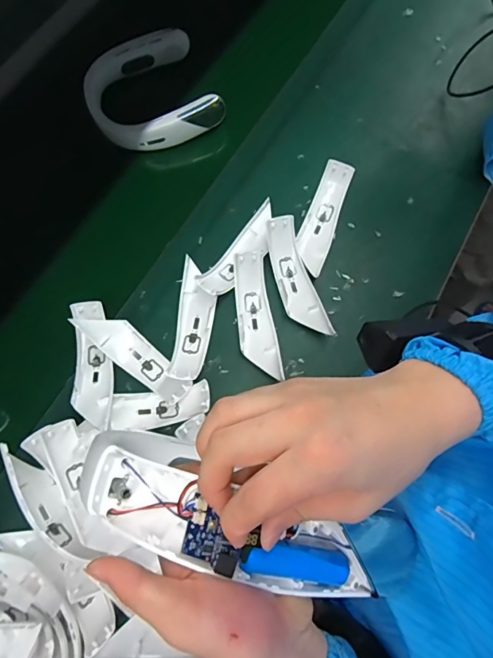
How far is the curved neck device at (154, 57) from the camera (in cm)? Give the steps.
Endpoints: (84, 97), (190, 42)
Actual size: about 20.1 cm
Apparent size = sqrt((190 - 84)^2 + (97 - 42)^2) = 119 px
Focal length: about 420 px
Distance = focal length * actual size / apparent size = 420 * 20.1 / 119 = 70.9 cm
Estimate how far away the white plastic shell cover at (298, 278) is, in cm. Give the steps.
Endpoints: (272, 218), (313, 330)
Actual size: about 17.4 cm
Apparent size = sqrt((313 - 272)^2 + (330 - 218)^2) = 119 px
Distance = focal length * actual size / apparent size = 420 * 17.4 / 119 = 61.4 cm
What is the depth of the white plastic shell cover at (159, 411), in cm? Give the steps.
Endpoints: (110, 416), (209, 399)
Actual size: about 13.1 cm
Apparent size = sqrt((209 - 110)^2 + (416 - 399)^2) = 100 px
Distance = focal length * actual size / apparent size = 420 * 13.1 / 100 = 55.0 cm
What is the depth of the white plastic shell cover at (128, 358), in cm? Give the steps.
Endpoints: (81, 319), (176, 403)
Actual size: about 17.1 cm
Apparent size = sqrt((176 - 81)^2 + (403 - 319)^2) = 127 px
Distance = focal length * actual size / apparent size = 420 * 17.1 / 127 = 56.6 cm
